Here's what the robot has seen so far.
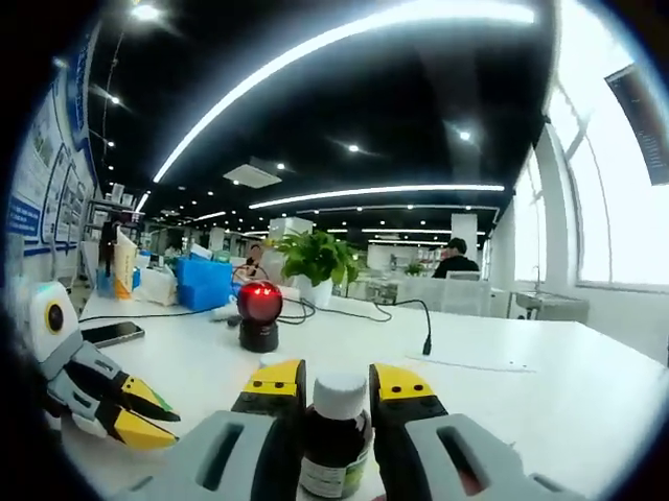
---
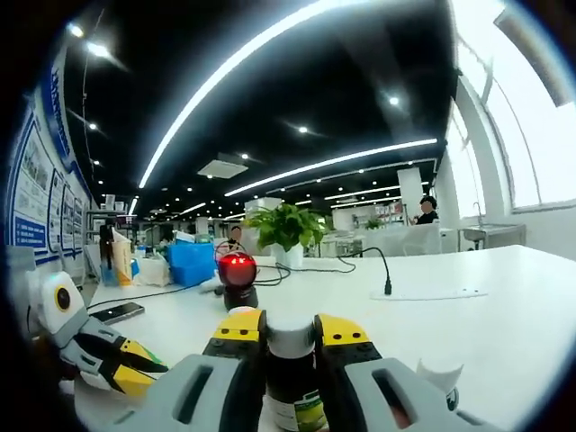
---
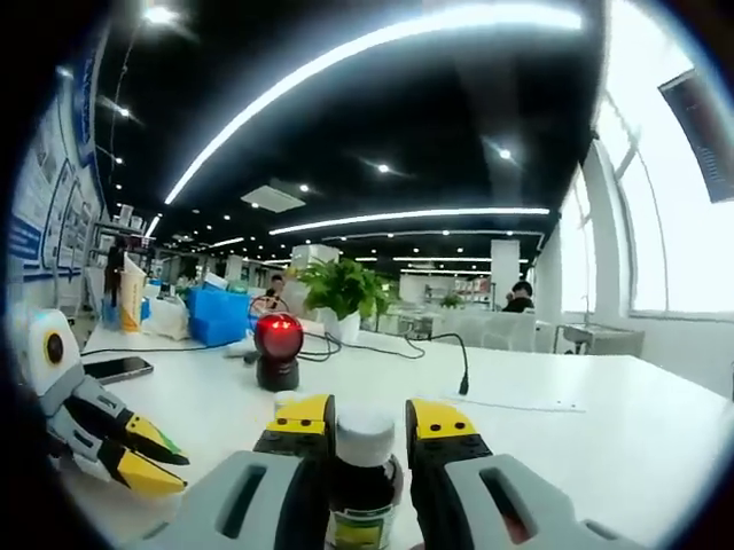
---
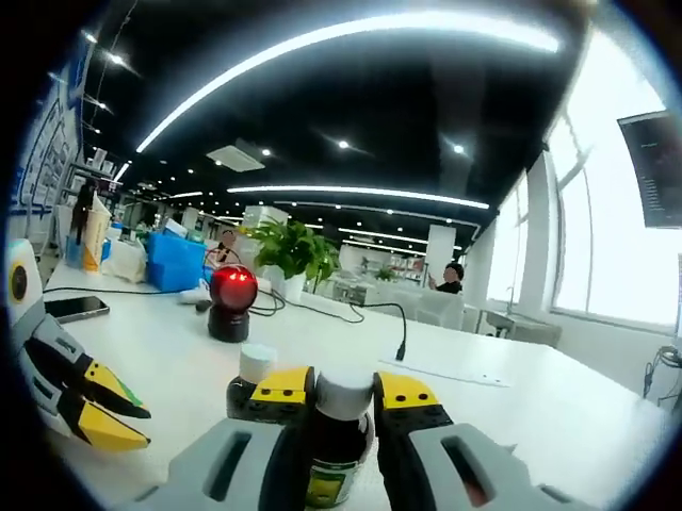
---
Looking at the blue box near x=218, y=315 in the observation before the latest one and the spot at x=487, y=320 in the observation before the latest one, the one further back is the spot at x=487, y=320 in the observation before the latest one.
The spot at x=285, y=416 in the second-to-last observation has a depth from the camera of 0.08 m.
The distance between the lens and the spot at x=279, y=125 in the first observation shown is 2.66 m.
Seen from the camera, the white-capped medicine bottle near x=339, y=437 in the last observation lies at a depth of 0.08 m.
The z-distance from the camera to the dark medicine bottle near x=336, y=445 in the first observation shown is 0.09 m.
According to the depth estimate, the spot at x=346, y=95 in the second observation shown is 2.32 m from the camera.
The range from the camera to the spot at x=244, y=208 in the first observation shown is 5.11 m.
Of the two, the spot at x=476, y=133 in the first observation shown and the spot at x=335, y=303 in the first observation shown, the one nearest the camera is the spot at x=335, y=303 in the first observation shown.
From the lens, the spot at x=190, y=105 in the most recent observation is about 1.85 m away.
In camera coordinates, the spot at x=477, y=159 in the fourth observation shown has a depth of 2.65 m.
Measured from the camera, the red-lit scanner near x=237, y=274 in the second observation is 0.37 m away.
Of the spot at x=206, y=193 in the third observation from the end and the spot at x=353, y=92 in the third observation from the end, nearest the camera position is the spot at x=353, y=92 in the third observation from the end.
